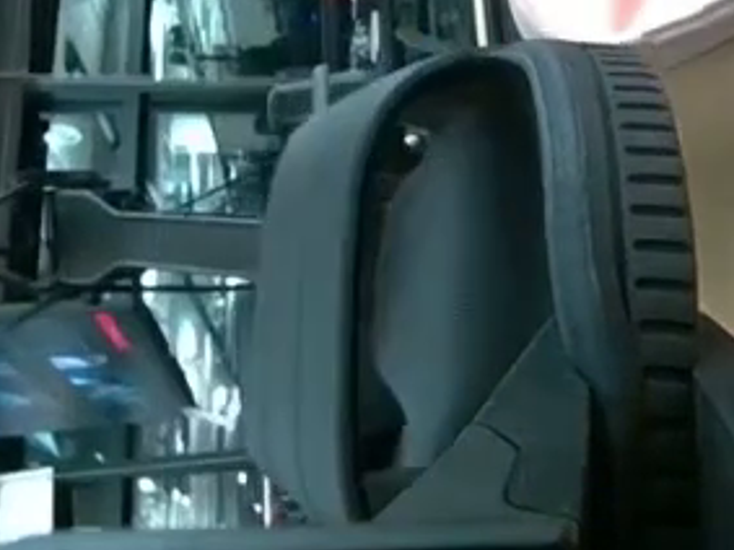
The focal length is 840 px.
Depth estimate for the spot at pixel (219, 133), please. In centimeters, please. 412.9 cm or so.
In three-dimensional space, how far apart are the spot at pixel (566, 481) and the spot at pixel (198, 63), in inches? Roughly 169.0 in.
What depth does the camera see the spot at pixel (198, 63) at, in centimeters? Roughly 415.7 cm.
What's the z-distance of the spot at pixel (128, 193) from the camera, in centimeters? It's 67.3 cm away.
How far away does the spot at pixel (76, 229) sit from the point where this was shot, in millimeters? About 684 mm.
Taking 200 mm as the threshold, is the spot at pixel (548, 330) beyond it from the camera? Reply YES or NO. NO.
